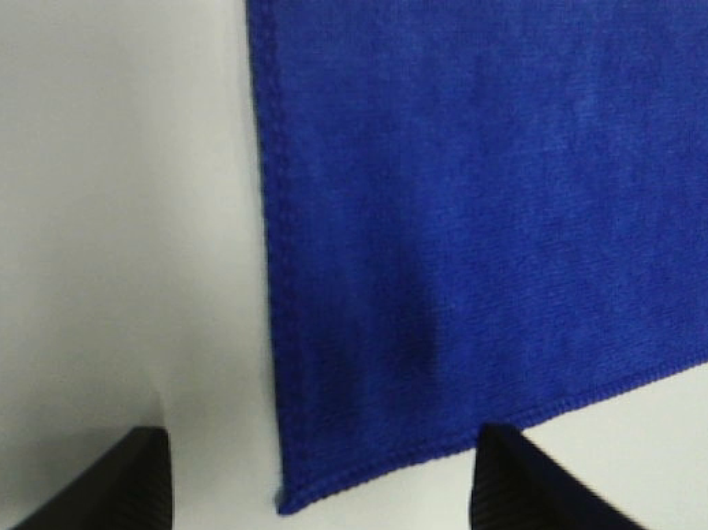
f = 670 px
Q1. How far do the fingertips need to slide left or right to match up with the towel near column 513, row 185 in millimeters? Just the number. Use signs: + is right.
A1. 43

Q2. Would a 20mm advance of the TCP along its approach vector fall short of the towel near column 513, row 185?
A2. yes

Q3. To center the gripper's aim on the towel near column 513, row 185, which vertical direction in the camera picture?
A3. up

